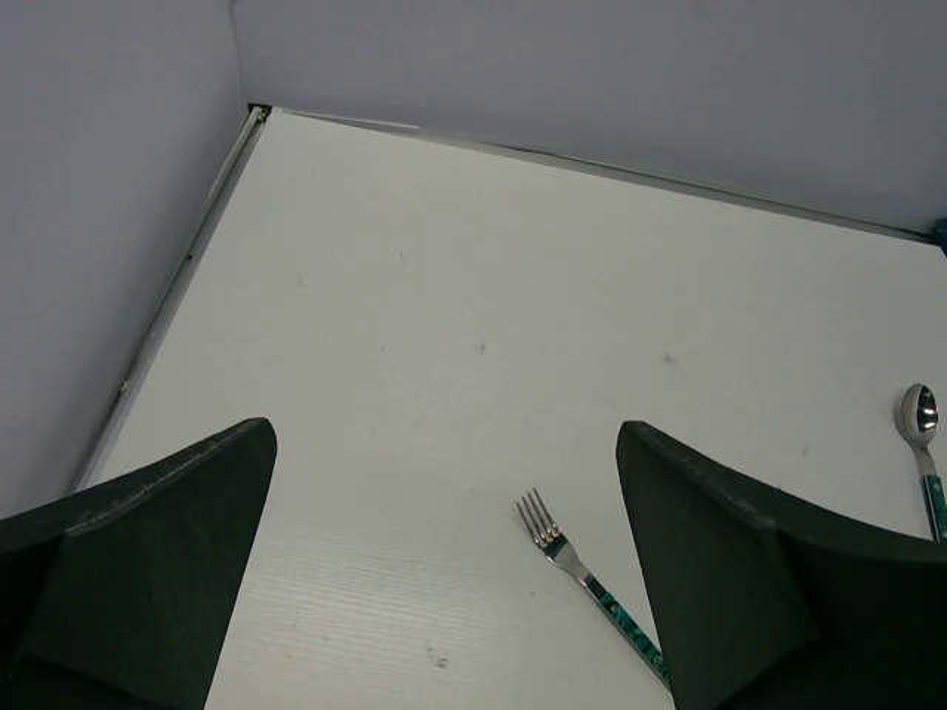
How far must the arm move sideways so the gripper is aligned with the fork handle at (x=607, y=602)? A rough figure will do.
11 centimeters to the right.
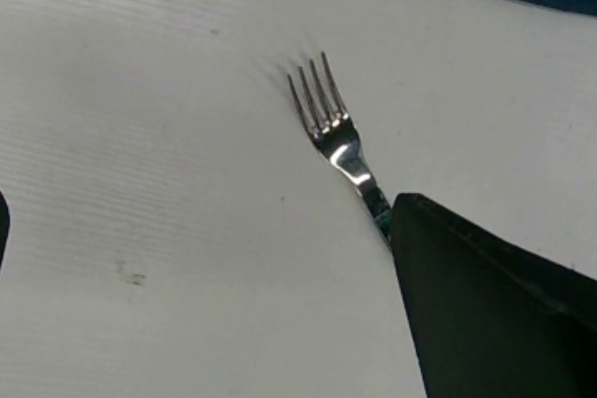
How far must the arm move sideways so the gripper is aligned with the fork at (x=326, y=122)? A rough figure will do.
6 centimeters to the right.
